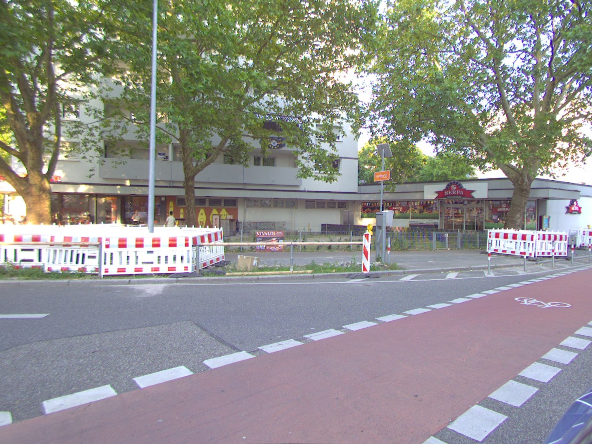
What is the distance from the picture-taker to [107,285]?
317 inches

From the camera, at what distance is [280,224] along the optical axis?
30.1m

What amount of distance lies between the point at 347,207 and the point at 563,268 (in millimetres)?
20805

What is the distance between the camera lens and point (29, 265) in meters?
9.03

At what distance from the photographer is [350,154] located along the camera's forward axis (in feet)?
106

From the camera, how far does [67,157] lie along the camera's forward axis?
1023 inches

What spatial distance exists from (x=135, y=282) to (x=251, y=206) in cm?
2134

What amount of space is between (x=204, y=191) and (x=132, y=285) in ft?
62.5

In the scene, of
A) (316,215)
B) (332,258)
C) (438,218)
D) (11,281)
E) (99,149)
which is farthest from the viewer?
(316,215)

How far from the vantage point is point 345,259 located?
13.0 meters

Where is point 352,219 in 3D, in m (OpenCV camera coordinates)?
(4.80, -0.18, 31.55)

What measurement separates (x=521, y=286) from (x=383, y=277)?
3.16 metres

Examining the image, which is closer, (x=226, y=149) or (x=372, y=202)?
(x=226, y=149)

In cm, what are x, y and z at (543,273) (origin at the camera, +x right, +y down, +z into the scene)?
(724, 146, 1083)

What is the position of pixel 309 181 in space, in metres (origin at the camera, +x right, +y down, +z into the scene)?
(1.17, -3.33, 31.11)

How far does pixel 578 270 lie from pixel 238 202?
2255cm

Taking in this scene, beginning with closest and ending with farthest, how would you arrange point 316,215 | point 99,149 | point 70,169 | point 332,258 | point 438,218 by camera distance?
point 332,258, point 99,149, point 70,169, point 438,218, point 316,215

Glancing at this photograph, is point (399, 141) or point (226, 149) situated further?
point (226, 149)

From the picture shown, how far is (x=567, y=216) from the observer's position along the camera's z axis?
28.2 meters

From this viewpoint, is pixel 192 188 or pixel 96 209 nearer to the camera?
pixel 192 188

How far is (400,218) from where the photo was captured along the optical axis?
3055 cm

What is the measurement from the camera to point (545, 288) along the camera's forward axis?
27.1 feet

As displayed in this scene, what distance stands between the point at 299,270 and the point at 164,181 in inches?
812
